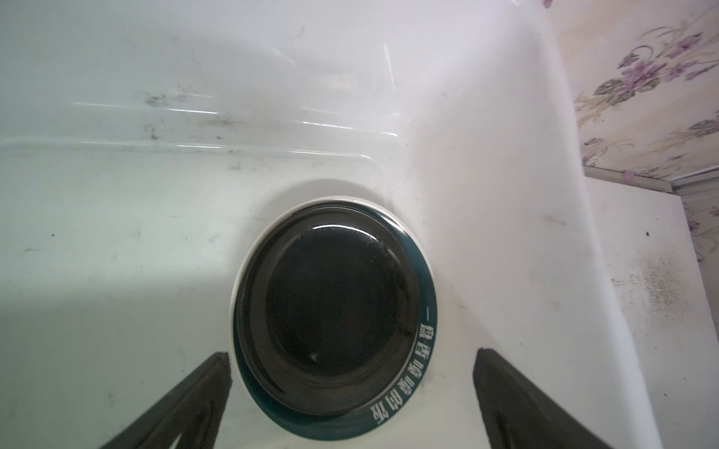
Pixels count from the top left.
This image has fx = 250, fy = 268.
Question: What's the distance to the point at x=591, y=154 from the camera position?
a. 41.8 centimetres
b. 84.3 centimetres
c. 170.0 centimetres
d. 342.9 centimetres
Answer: a. 41.8 centimetres

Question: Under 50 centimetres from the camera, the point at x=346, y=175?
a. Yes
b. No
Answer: a. Yes

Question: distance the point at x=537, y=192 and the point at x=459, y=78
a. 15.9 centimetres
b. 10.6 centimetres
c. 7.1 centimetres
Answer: b. 10.6 centimetres

